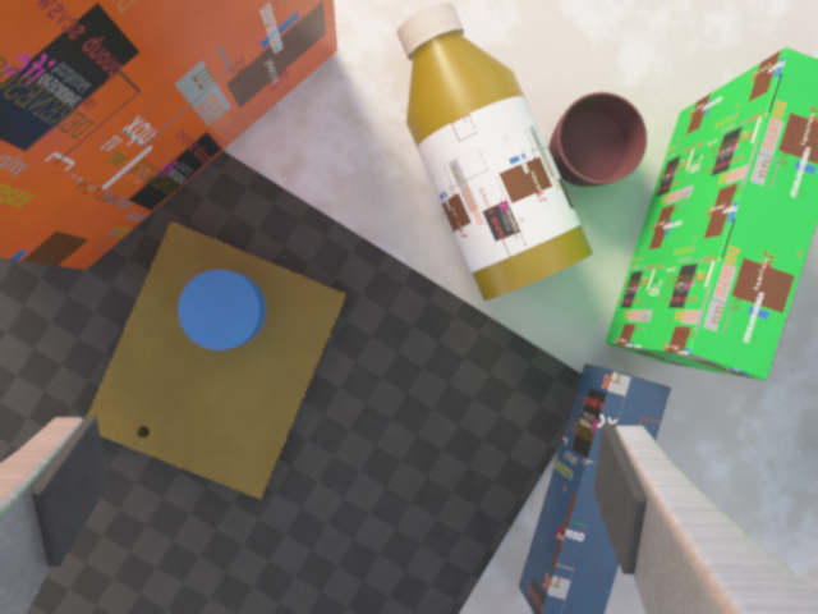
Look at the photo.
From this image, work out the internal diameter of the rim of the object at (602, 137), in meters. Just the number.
0.042

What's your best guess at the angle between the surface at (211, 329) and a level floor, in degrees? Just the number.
0

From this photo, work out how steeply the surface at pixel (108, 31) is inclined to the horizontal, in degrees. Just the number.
90

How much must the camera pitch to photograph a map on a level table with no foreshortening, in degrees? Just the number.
4

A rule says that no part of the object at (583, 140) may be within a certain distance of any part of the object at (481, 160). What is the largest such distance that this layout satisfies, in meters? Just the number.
0.006

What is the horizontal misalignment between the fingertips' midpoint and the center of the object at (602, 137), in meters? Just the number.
0.163

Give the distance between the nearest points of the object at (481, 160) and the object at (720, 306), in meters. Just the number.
0.029

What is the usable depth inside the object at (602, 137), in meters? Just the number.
0.023

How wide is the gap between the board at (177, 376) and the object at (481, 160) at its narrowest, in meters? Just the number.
0.061

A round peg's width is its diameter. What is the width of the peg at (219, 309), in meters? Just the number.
0.037

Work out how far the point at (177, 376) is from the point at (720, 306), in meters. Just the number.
0.249

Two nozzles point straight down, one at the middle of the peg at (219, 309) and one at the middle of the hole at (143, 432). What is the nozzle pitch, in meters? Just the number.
0.072

